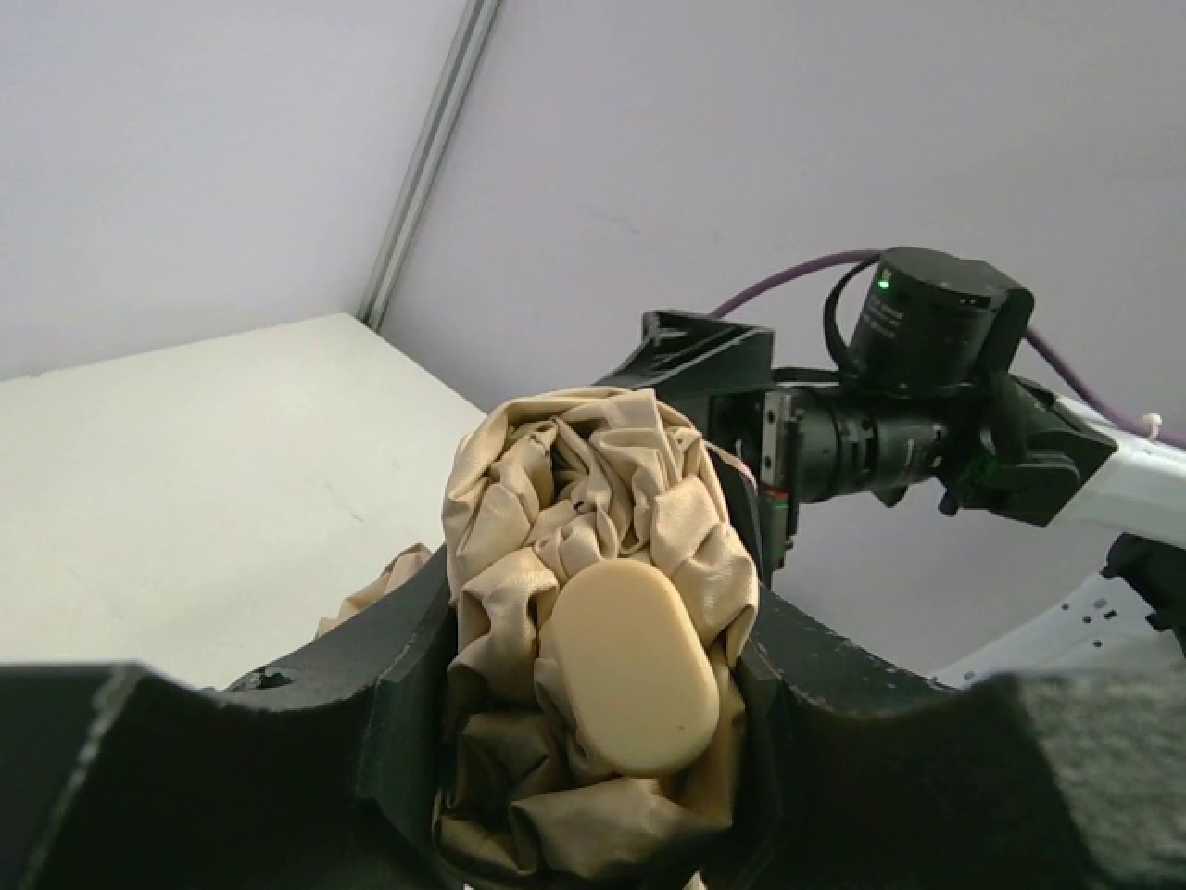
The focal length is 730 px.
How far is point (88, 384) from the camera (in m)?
0.646
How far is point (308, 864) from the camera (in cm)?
6.1
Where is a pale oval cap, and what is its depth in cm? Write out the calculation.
Pixel: (630, 670)
Opposite edges: (601, 563), (668, 775)
Span in the image = √((668 − 601)² + (775 − 563)²) = 222 px
Real span ≈ 2.5 cm
Depth = focal length × real span / span in the image = 730 × 2.5 / 222 = 8.2 cm
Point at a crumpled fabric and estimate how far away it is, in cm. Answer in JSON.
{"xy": [593, 501], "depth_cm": 10.1}
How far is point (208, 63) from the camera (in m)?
0.590
